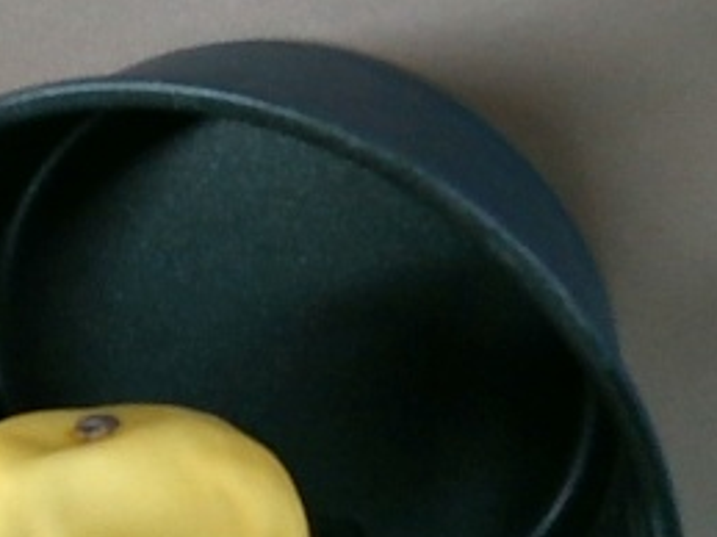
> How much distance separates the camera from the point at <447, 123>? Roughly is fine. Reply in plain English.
Around 22 centimeters.
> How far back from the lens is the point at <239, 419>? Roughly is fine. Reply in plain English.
About 26 centimeters.
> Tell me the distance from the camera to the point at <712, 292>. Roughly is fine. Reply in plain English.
Its depth is about 24 centimeters.
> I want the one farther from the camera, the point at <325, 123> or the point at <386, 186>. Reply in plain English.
The point at <386, 186> lies farther out.
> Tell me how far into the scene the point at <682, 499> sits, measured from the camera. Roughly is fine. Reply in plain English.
Somewhere near 26 centimeters.
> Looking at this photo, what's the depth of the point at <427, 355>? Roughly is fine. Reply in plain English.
The depth is 25 centimeters.
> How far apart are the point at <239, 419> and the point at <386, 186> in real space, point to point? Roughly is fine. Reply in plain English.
Best guess: 7 centimeters.
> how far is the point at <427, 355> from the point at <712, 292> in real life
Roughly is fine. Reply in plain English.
Close to 6 centimeters.
